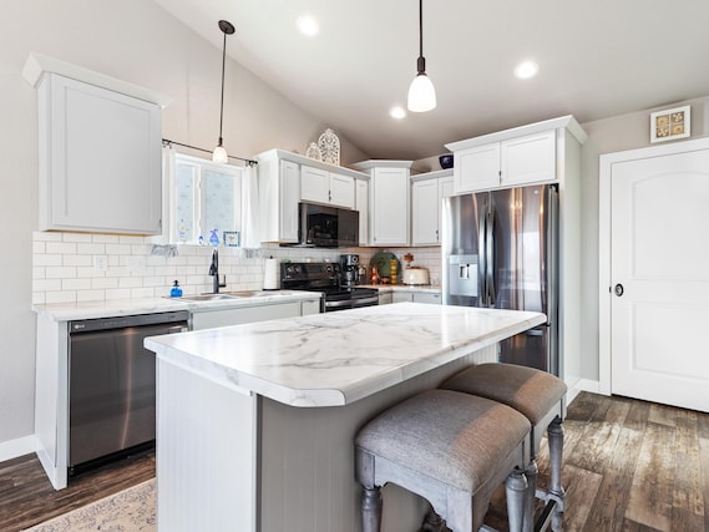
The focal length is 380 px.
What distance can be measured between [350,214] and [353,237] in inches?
9.6

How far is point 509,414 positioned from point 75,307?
2.50m

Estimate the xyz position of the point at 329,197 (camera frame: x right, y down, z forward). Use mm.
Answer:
(-255, -717, 4009)

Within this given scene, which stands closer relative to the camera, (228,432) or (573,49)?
(228,432)

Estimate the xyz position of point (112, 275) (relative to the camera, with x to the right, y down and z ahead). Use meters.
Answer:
(-1.75, 0.07, 2.84)

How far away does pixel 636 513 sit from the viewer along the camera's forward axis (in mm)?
1749

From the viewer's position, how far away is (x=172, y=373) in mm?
1259

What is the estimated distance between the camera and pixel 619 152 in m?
3.26

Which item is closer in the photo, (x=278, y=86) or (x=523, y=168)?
(x=523, y=168)

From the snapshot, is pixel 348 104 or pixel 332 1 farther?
pixel 348 104

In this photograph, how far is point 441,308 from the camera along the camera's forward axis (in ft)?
6.61

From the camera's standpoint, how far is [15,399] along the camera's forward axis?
2.48m

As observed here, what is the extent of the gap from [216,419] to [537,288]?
2690 millimetres

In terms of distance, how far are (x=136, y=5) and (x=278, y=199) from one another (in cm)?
177

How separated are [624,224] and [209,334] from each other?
3485 mm

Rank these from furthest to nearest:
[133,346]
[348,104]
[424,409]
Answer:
[348,104], [133,346], [424,409]

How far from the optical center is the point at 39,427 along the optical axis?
246 centimetres

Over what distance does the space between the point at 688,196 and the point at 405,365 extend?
3.33 m

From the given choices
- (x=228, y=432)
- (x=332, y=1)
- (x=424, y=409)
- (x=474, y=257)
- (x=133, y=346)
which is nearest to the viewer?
(x=228, y=432)

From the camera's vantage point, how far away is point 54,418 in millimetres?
2129

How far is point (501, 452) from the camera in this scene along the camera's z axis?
1.04 metres

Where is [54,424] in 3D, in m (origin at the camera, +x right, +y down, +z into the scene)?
(-1.62, 0.86, 2.13)

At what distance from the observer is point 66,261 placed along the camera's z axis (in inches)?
104
